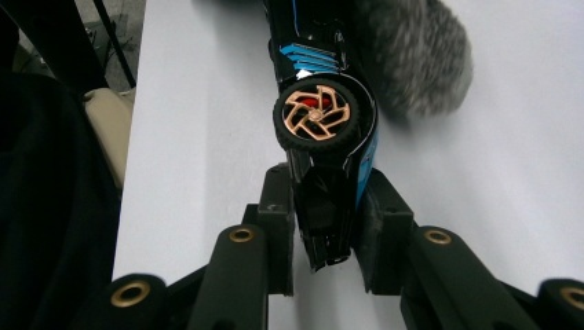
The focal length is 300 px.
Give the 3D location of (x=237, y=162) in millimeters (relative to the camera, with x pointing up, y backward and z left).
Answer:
(1, -146, 26)

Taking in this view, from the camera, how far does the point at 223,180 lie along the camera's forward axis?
0.142 m

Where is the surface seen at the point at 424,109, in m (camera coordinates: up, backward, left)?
(0.025, -0.133, -0.060)

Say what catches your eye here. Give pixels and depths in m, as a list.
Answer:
- toy car (324, 157): 0.072 m

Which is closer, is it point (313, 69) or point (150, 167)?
point (313, 69)

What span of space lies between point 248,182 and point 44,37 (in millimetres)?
396

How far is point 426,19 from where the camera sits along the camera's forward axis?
0.391ft

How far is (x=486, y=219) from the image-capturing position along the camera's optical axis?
0.127m

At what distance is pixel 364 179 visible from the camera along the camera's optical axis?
0.254 feet

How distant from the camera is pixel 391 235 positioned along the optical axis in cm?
7.0

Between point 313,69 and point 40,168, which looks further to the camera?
point 40,168

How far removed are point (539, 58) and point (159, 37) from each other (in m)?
0.228

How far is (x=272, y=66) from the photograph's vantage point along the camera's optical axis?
174mm

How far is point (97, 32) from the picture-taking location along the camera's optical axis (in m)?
1.145

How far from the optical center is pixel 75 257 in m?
0.197

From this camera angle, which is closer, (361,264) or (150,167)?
(361,264)

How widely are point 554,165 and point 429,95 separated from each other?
69 millimetres
